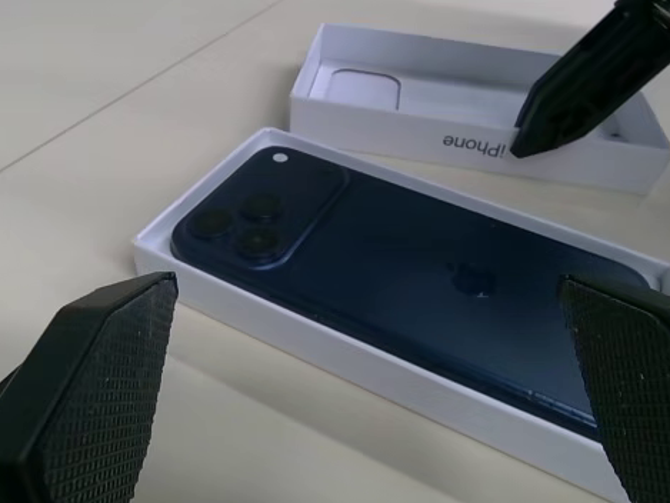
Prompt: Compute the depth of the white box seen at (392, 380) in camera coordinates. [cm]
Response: About 17.1cm from the camera.

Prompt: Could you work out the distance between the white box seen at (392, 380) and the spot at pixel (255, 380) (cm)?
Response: 4.3cm

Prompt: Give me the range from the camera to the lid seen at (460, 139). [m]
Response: Roughly 0.274m from the viewpoint.

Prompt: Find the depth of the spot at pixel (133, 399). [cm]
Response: It's about 7.9cm away.

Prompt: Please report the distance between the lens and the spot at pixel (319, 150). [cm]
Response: About 24.8cm.

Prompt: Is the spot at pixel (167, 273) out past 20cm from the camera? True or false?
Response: False

